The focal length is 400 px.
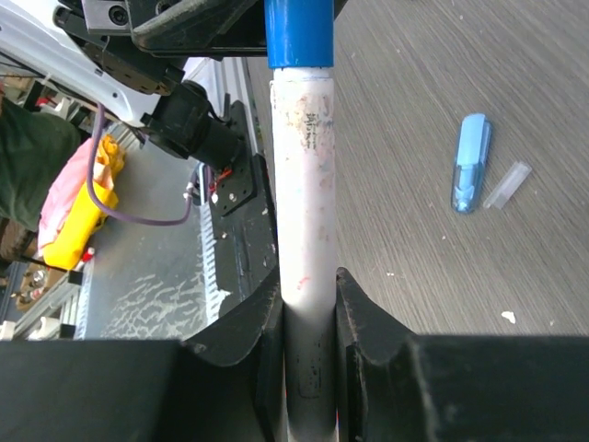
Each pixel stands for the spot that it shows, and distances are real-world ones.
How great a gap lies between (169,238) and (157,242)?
0.123ft

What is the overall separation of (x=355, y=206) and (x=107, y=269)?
0.553 metres

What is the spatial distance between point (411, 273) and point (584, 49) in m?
0.227

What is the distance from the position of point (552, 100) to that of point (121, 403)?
0.371 meters

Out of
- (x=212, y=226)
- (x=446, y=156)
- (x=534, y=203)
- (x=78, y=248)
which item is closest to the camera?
(x=534, y=203)

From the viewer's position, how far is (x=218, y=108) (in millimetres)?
691

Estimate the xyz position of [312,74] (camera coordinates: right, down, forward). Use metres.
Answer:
(0.004, -0.034, 0.091)

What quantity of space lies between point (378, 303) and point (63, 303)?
2.458 feet

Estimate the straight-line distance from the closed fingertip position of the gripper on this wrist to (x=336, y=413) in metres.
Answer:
0.052

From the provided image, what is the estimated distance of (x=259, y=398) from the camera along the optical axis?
0.226 feet

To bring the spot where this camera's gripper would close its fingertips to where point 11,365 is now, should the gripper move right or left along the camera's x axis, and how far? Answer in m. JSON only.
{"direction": "left", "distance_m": 0.029}

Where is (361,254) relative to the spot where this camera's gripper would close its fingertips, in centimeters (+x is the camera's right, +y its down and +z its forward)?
(6.0, 1.3, 23.5)

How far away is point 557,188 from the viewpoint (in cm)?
28.3

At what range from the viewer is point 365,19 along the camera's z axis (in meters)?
0.506

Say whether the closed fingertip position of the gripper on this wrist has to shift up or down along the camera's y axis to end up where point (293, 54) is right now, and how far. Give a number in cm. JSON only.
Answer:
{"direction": "up", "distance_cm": 5.7}

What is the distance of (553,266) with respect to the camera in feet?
0.875

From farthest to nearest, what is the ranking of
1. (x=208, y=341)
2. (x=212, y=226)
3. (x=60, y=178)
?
(x=60, y=178) → (x=212, y=226) → (x=208, y=341)

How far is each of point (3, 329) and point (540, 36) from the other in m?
1.128

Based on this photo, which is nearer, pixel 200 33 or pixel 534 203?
pixel 200 33

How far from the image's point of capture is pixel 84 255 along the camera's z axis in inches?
33.33

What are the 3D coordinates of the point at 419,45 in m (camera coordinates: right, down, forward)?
(0.137, -0.192, 0.429)

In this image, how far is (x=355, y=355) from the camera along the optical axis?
0.068 m

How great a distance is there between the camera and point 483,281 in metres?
0.296

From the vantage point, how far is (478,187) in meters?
0.319

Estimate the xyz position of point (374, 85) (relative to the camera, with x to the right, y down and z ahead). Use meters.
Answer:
(0.093, -0.157, 0.456)

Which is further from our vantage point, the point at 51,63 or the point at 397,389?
the point at 51,63

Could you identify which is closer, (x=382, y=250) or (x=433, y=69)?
(x=382, y=250)
